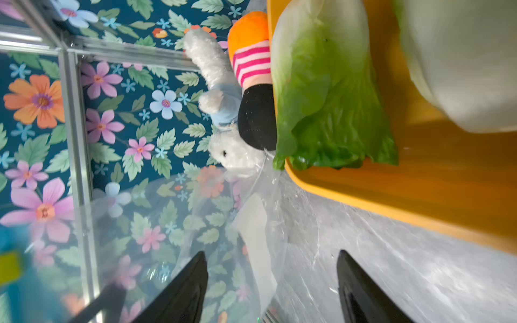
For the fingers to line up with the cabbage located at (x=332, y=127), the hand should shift 4.7 cm right.
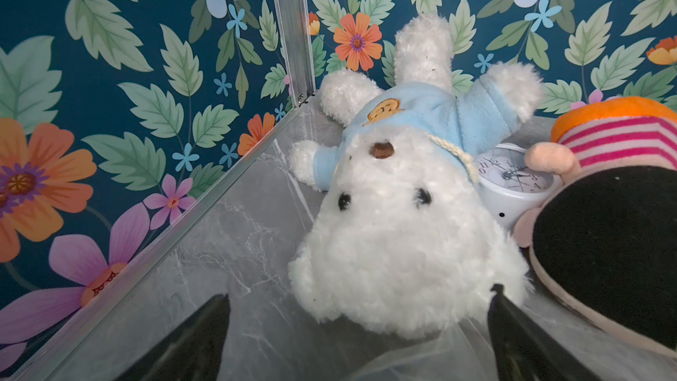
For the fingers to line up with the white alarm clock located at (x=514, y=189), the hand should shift 12.8 cm right.
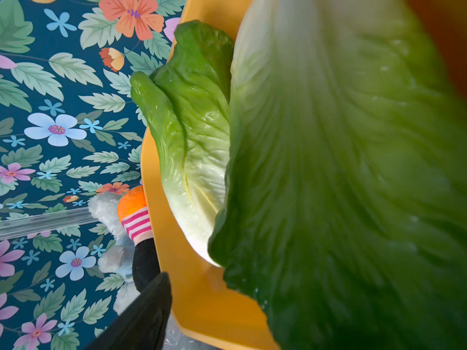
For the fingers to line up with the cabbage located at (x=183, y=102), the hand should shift 4.5 cm left.
